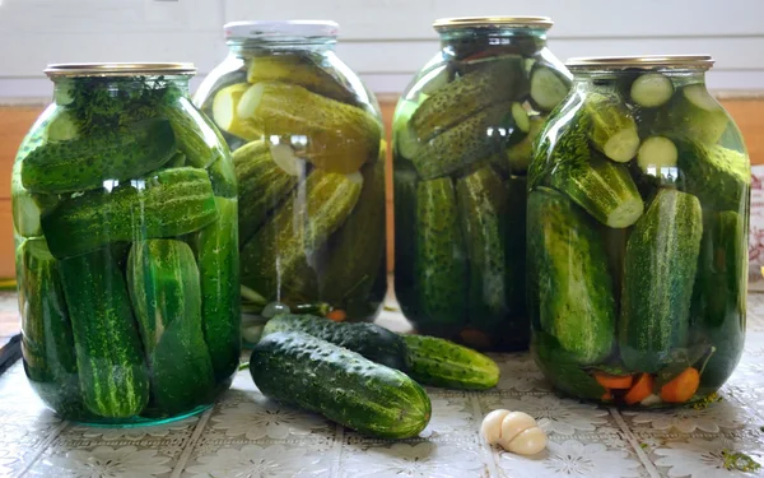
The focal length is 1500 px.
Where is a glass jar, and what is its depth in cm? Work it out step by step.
Location: (126, 247)
Edge pixels: (119, 64), (134, 423)
Size in pixels = sqrt((134 - 119)^2 + (423 - 64)^2) = 359 px
Physical size ≈ 23.1 cm
Depth = focal length * physical size / size in pixels = 1500 * 23.1 / 359 = 96.5 cm
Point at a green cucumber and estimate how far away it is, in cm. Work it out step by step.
Location: (660, 281)
Edge pixels: (642, 371), (676, 191)
Size in pixels = sqrt((676 - 642)^2 + (371 - 191)^2) = 183 px
Physical size ≈ 11.8 cm
Depth = focal length * physical size / size in pixels = 1500 * 11.8 / 183 = 96.7 cm
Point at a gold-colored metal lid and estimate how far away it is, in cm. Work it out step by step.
Location: (119, 69)
Edge pixels: (45, 70), (195, 68)
Size in pixels = sqrt((195 - 45)^2 + (70 - 68)^2) = 150 px
Physical size ≈ 9.5 cm
Depth = focal length * physical size / size in pixels = 1500 * 9.5 / 150 = 95.0 cm
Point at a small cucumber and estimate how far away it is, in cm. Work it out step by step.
Location: (339, 385)
Edge pixels: (252, 352), (429, 418)
Size in pixels = sqrt((429 - 252)^2 + (418 - 352)^2) = 189 px
Physical size ≈ 12.2 cm
Depth = focal length * physical size / size in pixels = 1500 * 12.2 / 189 = 96.8 cm
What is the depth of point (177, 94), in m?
0.993
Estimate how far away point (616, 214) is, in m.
0.969
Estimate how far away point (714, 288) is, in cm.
98.7
